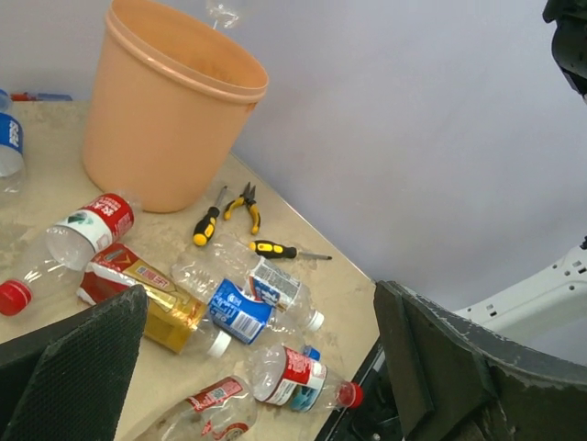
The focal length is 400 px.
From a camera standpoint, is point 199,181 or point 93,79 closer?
point 199,181

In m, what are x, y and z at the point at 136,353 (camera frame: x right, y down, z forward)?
(-0.053, 0.045, 0.133)

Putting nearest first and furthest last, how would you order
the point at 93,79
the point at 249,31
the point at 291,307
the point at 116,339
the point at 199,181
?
the point at 116,339 < the point at 291,307 < the point at 199,181 < the point at 93,79 < the point at 249,31

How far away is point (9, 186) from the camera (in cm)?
49.2

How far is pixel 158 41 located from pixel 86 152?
0.696 ft

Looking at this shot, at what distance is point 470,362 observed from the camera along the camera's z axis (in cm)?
7.8

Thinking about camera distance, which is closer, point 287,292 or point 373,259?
point 287,292

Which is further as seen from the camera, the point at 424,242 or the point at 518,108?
the point at 424,242

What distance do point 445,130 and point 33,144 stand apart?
693mm

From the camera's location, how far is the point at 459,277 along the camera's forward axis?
0.786m

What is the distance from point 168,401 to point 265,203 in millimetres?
469

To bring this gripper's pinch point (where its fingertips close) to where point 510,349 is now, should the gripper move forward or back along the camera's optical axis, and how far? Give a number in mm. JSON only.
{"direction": "back", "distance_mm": 64}

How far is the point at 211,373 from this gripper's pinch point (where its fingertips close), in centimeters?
37.8

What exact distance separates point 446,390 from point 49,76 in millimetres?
816

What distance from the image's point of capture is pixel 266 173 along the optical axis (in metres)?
0.945

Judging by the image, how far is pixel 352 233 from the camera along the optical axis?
2.874 feet

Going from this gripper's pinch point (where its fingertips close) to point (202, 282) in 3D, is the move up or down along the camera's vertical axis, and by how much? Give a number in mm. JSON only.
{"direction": "down", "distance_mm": 54}

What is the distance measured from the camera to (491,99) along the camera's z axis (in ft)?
2.225

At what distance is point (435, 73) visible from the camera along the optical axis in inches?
27.99

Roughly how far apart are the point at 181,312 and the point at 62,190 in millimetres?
281

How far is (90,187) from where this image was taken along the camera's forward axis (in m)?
0.595

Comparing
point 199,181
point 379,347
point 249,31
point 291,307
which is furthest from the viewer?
point 249,31

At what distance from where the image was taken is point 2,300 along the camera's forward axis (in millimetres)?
372

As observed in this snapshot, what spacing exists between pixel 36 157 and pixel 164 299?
0.333 m

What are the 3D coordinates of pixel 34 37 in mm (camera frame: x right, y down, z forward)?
(-419, -295, 627)

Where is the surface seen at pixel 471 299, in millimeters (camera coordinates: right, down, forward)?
(353, 155, 785)

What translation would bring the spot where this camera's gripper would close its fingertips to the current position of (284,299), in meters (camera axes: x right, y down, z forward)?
(-0.003, 0.084, 0.403)
